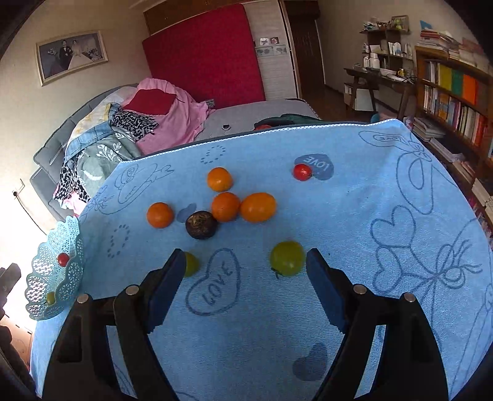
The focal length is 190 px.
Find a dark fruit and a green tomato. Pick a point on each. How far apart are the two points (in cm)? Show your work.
Dark fruit: pixel (201, 224), depth: about 22.5 cm
Green tomato: pixel (287, 258), depth: about 16.3 cm
Difference across the image: about 9.4 cm
Depth difference = 22.5 - 16.3 = 6.2 cm
Total distance = sqrt(difference across the image^2 + depth difference^2) = sqrt(9.4^2 + 6.2^2) = 11.3 cm
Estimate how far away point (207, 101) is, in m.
2.612
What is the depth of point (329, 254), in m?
0.182
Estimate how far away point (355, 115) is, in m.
2.142
